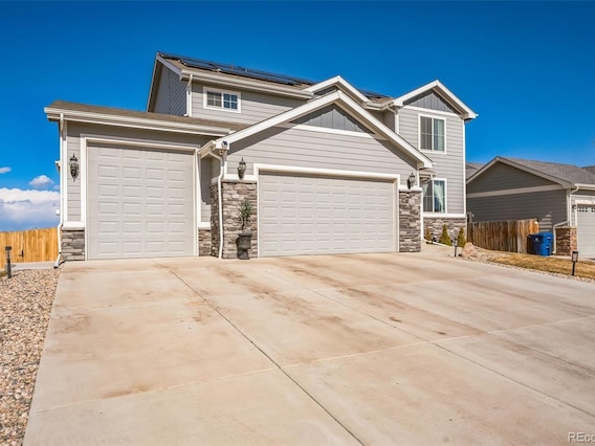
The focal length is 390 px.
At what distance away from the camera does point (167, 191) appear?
438 inches

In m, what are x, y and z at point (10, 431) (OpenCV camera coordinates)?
(-1.95, 1.42, 2.67)

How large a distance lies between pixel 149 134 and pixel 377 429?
10134 mm

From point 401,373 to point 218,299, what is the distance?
3335mm

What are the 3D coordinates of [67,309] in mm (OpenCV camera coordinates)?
(-3252, 1222, 5543)

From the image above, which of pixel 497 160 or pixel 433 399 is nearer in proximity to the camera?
pixel 433 399

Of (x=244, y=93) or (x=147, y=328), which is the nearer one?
(x=147, y=328)

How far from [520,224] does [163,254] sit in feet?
50.1

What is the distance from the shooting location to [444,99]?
62.2ft

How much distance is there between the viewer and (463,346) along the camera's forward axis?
4597mm

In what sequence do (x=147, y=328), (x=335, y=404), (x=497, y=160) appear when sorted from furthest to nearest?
(x=497, y=160)
(x=147, y=328)
(x=335, y=404)

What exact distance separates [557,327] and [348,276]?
12.8ft

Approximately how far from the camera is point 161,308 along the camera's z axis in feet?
18.6

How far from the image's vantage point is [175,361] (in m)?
3.86

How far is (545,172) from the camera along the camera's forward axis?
19134mm

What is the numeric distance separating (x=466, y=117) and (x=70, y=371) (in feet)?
65.8

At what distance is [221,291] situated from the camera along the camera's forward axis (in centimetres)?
673

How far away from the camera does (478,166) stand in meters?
26.3

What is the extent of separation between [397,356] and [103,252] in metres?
8.76

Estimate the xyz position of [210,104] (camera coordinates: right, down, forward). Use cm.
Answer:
(-326, -444, 1459)

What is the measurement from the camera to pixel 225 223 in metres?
10.5

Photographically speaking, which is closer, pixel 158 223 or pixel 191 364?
pixel 191 364

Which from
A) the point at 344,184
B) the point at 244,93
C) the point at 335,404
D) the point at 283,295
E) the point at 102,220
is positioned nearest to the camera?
the point at 335,404
